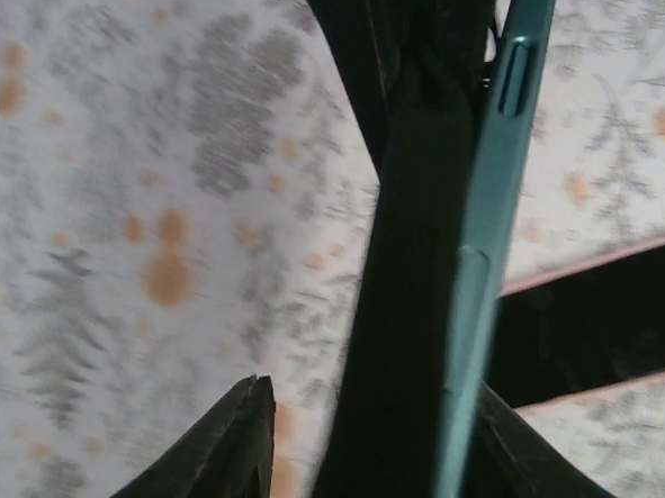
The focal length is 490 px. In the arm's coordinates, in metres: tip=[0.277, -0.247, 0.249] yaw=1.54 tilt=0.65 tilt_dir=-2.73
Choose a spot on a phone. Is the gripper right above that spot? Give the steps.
Phone: at (623, 318)
Where the gripper would land: (473, 326)
Gap right in the image ≈ 0.087 m
Gap up in the image ≈ 0.005 m
Image right, in the arm's axes = (cos(yaw), sin(yaw)) = (cos(1.54), sin(1.54)) = (0.031, 1.000)
Image up, in the arm's axes = (-sin(yaw), cos(yaw)) = (-1.000, 0.031)
Move = gap right * image right + gap up * image up = 0.087 * (0.031, 1.000) + 0.005 * (-1.000, 0.031) = (-0.002, 0.087) m
New position = tip + move = (0.277, -0.247) + (-0.002, 0.087) = (0.275, -0.160) m
Length of the move = sqrt((-0.002)^2 + 0.087^2) = 0.087 m
Lined up (within 0.02 m)? 0.087 >= 0.02, so no
